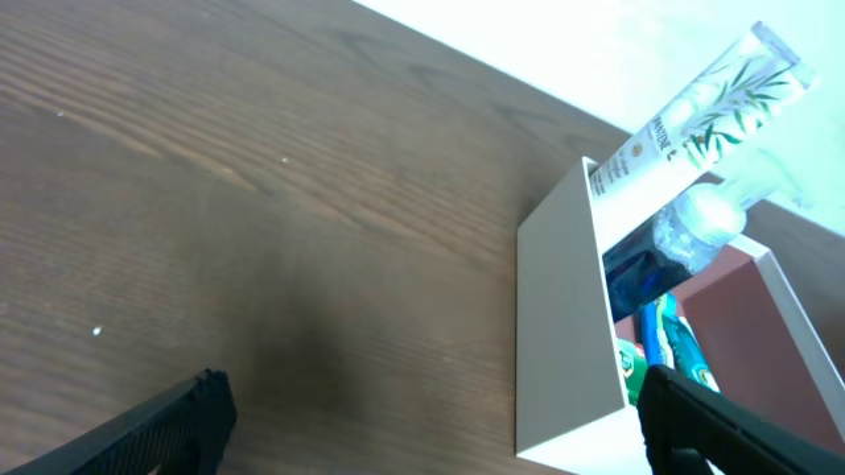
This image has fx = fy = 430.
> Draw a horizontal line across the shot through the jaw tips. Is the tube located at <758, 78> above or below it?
Above
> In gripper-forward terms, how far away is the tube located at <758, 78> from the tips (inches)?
6.4 inches
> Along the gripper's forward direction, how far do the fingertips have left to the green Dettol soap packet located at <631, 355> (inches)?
6.4 inches
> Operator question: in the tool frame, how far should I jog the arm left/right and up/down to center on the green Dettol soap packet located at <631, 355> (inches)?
5.7 inches to the right, then 5.2 inches down
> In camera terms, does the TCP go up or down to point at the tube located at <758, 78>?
Up
